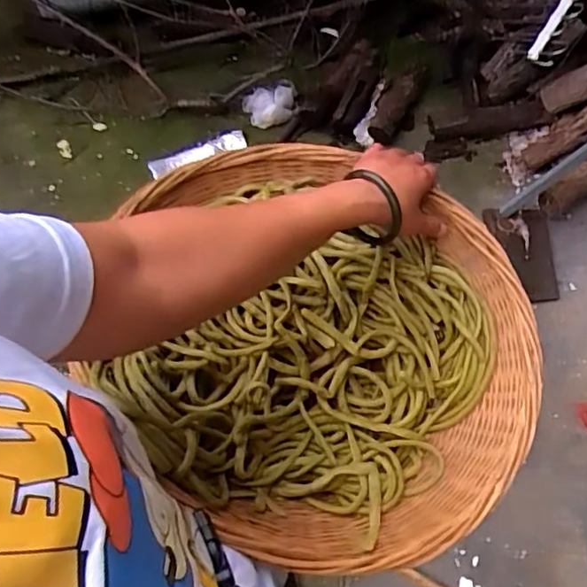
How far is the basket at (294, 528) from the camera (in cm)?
57.5
